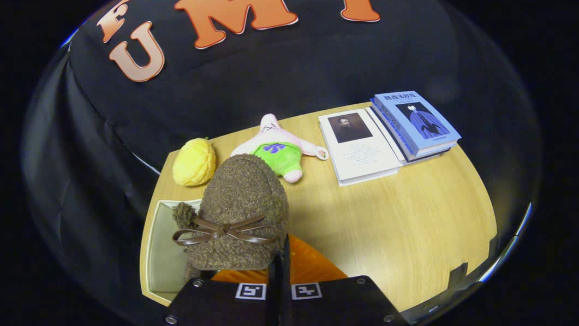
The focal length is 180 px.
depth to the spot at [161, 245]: 10.4 inches
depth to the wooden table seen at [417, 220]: 12.4 inches
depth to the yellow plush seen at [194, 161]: 18.4 inches
